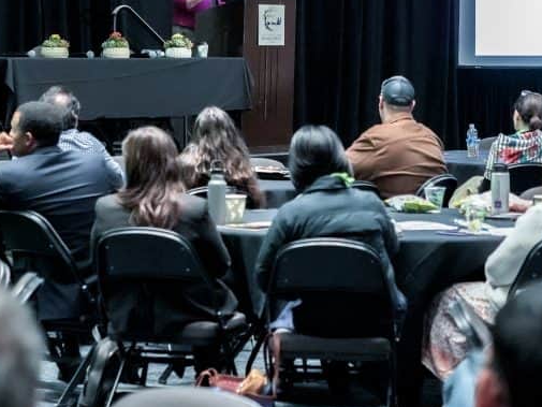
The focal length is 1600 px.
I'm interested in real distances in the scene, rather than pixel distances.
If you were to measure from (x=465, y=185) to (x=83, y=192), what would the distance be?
1.74 meters

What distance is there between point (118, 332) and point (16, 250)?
2.56 feet

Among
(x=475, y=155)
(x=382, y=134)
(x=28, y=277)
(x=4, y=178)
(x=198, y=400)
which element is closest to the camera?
(x=198, y=400)

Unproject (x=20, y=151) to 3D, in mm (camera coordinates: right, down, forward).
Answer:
(-1017, -210, 6510)

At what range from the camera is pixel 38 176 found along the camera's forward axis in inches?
251

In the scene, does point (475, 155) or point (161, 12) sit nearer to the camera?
point (475, 155)

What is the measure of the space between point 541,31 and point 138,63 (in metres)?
4.57

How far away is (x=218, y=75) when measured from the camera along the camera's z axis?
10954mm

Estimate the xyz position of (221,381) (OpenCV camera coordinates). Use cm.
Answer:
(-16, 59, 530)

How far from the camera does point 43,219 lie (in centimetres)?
612

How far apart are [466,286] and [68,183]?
1.67 meters

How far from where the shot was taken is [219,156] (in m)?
6.91

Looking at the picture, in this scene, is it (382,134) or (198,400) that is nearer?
(198,400)

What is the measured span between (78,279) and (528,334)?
4.44 m

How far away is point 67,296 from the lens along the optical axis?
6269mm

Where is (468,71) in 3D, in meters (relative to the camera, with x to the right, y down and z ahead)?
(1.83, -1.22, 14.77)

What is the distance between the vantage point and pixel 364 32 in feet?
47.4

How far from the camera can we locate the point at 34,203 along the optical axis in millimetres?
6378

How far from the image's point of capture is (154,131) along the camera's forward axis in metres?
5.75

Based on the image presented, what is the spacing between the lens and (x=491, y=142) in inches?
402

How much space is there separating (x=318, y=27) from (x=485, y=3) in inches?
61.7

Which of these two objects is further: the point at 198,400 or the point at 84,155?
the point at 84,155

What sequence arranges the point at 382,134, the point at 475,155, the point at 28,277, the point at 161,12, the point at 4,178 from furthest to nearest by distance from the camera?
the point at 161,12 > the point at 475,155 > the point at 382,134 > the point at 4,178 > the point at 28,277
